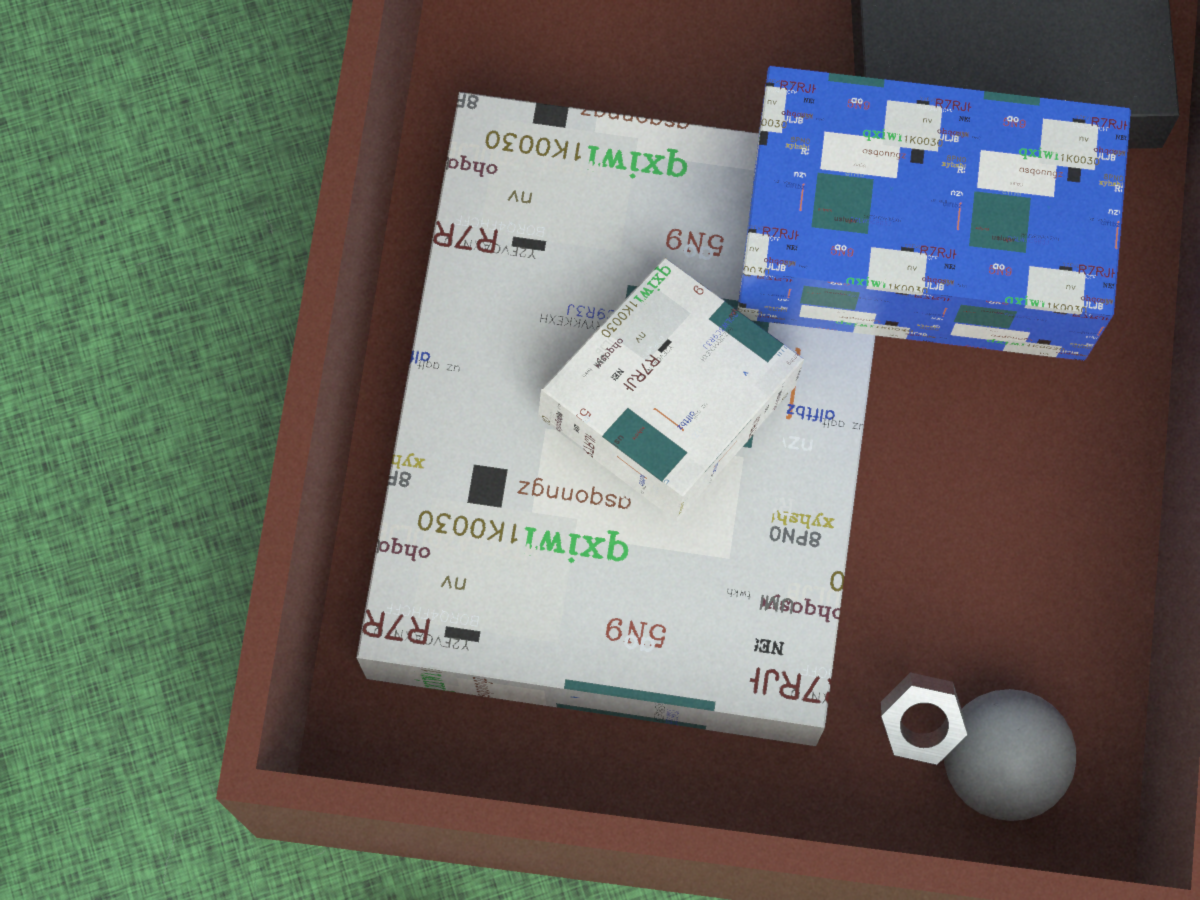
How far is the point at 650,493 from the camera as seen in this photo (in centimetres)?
108.6

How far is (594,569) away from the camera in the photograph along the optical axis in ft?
3.618

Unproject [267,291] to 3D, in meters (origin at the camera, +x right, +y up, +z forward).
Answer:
(-0.156, 0.075, 1.194)

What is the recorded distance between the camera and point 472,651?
1093 mm

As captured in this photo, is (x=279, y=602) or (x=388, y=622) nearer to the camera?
(x=279, y=602)

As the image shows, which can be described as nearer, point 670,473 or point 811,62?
point 670,473

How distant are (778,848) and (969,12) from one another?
1.372 feet

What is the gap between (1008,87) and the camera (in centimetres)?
117.5

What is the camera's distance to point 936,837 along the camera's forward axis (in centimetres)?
112.0

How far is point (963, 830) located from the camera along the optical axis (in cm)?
112.0

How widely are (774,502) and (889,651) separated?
9.2 cm

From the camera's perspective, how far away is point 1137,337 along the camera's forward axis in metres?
1.183

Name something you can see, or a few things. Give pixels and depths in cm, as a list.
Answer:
- box (670, 388): 108.6 cm

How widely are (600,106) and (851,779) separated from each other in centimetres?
34.2

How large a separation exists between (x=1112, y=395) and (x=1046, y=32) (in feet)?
0.564

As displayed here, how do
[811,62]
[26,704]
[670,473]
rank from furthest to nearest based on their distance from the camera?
[811,62], [26,704], [670,473]

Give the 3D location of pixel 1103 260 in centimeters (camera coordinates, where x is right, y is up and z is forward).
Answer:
(21.2, 8.0, 106.9)

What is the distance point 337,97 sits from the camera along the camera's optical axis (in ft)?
3.581
